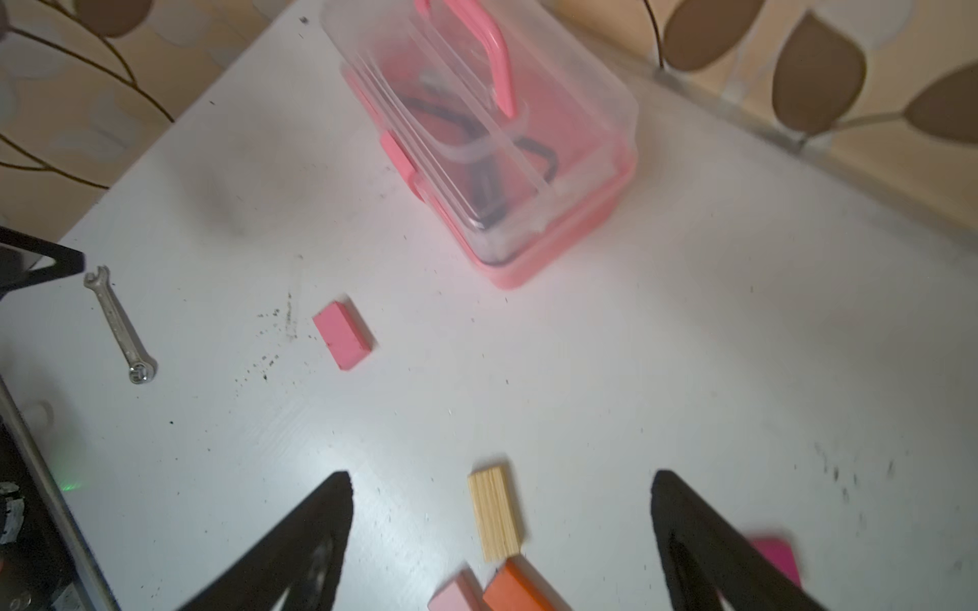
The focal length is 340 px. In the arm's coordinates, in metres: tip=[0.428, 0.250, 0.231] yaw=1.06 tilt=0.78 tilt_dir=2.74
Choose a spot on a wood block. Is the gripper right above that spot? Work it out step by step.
Wood block: at (487, 482)
Spot straight below the gripper: (525, 443)
Gap right in the image ≈ -0.033 m
Gap up in the image ≈ -0.029 m
Image right, in the arm's axes = (cos(yaw), sin(yaw)) = (cos(1.06), sin(1.06)) = (0.489, 0.872)
Image up, in the arm's axes = (-sin(yaw), cos(yaw)) = (-0.872, 0.489)
Move = gap right × image right + gap up × image up = -0.033 × (0.489, 0.872) + (-0.029) × (-0.872, 0.489) = (0.009, -0.043) m
Goal = tip + move = (0.428, 0.250) + (0.009, -0.043) = (0.437, 0.207) m
Length of the move = √(0.009² + (-0.043)²) = 0.044 m
Lined up (within 0.02 m)? 0.044 ≥ 0.02, so no
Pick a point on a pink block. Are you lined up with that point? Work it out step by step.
Pink block: at (344, 340)
Spot straight below the gripper: (525, 443)
Gap right in the image ≈ -0.173 m
Gap up in the image ≈ 0.086 m
Image right, in the arm's axes = (cos(yaw), sin(yaw)) = (cos(1.06), sin(1.06)) = (0.489, 0.872)
Image up, in the arm's axes = (-sin(yaw), cos(yaw)) = (-0.872, 0.489)
Move = gap right × image right + gap up × image up = -0.173 × (0.489, 0.872) + 0.086 × (-0.872, 0.489) = (-0.160, -0.109) m
Goal = tip + move = (0.428, 0.250) + (-0.160, -0.109) = (0.268, 0.141) m
Length of the move = √((-0.160)² + (-0.109)²) = 0.194 m
Lined up (within 0.02 m)? 0.194 ≥ 0.02, so no
